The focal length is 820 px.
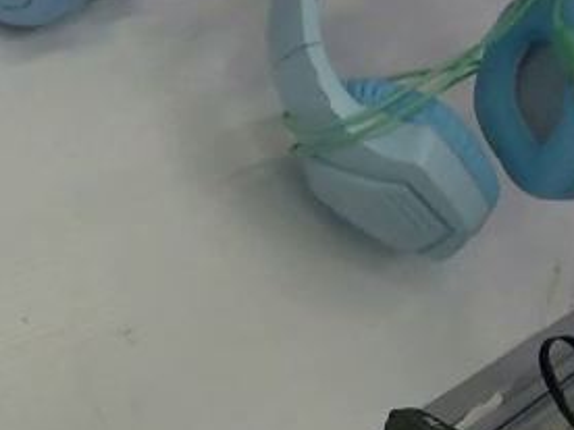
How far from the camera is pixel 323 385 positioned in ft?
1.533

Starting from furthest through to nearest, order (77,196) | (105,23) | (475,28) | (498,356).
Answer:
(475,28), (498,356), (105,23), (77,196)

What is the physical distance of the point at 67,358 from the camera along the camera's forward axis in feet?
1.289

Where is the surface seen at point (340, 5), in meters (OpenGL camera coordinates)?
(0.035, 0.146, -0.611)

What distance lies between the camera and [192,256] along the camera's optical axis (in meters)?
0.458

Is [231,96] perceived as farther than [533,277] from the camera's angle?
No

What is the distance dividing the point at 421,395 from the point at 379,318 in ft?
0.174

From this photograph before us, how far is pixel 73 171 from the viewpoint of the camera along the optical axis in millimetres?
441

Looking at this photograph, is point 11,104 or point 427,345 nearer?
point 11,104

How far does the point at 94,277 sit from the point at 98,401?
0.221 feet

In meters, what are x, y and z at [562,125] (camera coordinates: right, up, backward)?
(0.141, 0.044, -0.454)

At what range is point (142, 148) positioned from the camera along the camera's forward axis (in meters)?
0.471

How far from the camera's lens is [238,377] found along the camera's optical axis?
439 millimetres

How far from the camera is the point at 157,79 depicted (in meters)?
0.498

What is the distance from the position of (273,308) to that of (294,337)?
2.1 centimetres

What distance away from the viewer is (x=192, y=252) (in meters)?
0.458

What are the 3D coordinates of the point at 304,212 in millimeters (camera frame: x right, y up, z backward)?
(10, 0, -514)

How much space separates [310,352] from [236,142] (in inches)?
5.37

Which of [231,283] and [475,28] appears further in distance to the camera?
[475,28]

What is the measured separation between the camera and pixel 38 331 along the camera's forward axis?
391mm

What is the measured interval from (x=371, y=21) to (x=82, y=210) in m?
0.285

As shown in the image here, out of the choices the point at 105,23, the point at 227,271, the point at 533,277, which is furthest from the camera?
the point at 533,277

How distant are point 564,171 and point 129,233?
23.2 centimetres
